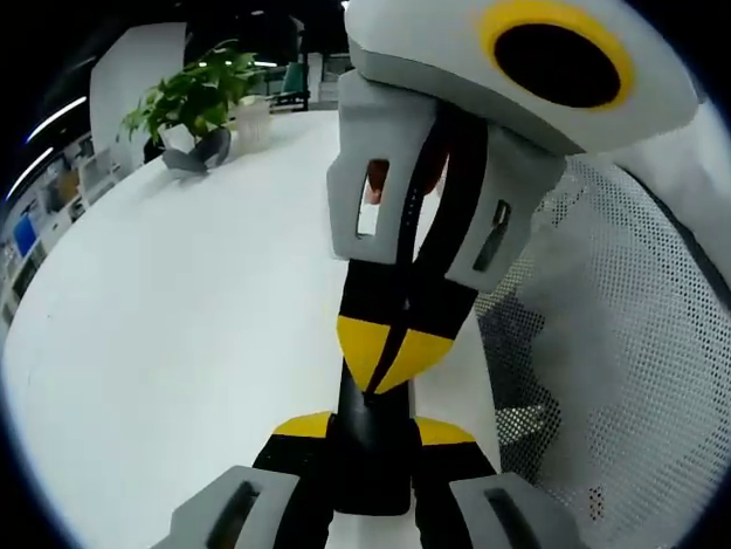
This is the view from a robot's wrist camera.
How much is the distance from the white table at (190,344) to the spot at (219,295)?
~5 cm.
